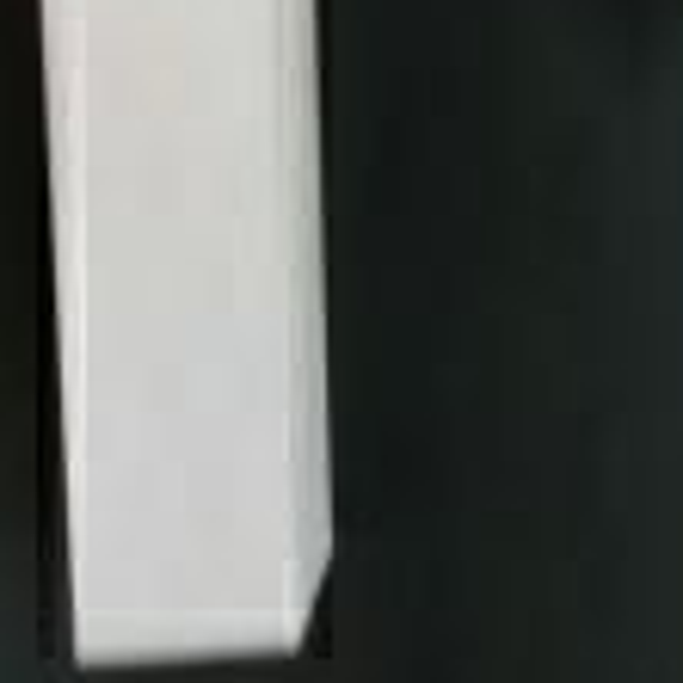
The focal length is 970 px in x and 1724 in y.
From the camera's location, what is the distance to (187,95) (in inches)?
5.24

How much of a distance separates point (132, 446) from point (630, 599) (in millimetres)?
81

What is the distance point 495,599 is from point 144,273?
0.215 feet

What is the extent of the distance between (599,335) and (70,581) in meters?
0.09

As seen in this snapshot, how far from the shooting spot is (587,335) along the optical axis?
0.517 feet

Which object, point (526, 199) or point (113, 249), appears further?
point (526, 199)

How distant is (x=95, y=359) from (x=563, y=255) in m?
0.07

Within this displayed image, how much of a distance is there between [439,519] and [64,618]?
0.06m

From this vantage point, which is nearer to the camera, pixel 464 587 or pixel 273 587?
pixel 273 587

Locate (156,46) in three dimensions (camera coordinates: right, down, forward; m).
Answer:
(-0.024, -0.022, 0.133)

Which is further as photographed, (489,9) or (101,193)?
(489,9)

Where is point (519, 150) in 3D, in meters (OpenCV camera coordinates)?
(0.029, -0.018, 0.157)

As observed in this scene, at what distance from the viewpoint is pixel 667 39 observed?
15.3 cm

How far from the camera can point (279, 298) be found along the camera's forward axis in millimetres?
133

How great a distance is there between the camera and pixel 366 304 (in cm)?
16.3

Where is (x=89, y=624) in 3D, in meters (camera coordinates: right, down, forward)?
(-0.034, 0.022, 0.139)

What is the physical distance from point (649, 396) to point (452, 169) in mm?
39

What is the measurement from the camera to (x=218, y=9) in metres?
0.13

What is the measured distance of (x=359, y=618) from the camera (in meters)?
0.17

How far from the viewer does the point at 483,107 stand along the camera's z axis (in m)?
0.16

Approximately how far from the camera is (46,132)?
16.8cm
